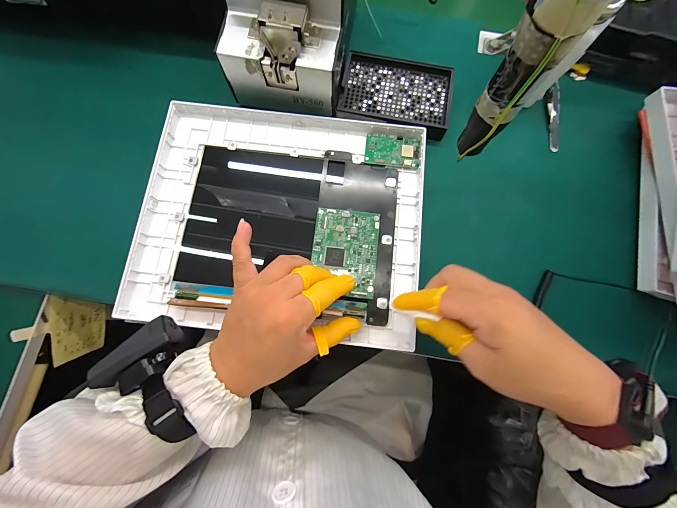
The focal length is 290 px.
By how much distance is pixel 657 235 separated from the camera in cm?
31.9

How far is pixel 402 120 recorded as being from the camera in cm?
35.7

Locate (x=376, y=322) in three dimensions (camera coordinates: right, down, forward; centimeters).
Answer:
(4.0, 7.1, 30.1)

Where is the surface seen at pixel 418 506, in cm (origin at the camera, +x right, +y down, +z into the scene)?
(7.2, 22.7, 26.0)

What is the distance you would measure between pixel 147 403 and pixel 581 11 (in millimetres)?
379

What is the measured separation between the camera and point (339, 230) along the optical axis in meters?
0.32

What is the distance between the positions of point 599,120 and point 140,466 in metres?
0.63

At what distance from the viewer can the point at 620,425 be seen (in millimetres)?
184

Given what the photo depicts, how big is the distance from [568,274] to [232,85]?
1.475 feet

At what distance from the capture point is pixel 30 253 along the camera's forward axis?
73.3 cm

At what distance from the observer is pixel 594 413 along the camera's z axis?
7.49 inches

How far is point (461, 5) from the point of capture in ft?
1.31

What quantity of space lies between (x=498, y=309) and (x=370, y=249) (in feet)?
0.46

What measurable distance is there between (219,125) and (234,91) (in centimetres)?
4.5

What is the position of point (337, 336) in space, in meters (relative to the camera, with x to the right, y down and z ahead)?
(-0.001, 0.076, 0.265)

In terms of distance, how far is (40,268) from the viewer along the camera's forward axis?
76.2cm

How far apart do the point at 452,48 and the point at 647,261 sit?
37.8 cm

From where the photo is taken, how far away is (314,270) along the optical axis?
0.25 m

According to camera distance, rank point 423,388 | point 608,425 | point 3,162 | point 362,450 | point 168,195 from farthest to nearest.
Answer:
point 3,162 > point 423,388 > point 168,195 > point 362,450 > point 608,425

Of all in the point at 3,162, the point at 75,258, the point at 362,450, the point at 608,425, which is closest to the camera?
the point at 608,425

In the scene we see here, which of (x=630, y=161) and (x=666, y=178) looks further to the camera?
(x=630, y=161)

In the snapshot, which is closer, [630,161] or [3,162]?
[630,161]

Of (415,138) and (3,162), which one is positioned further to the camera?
(3,162)
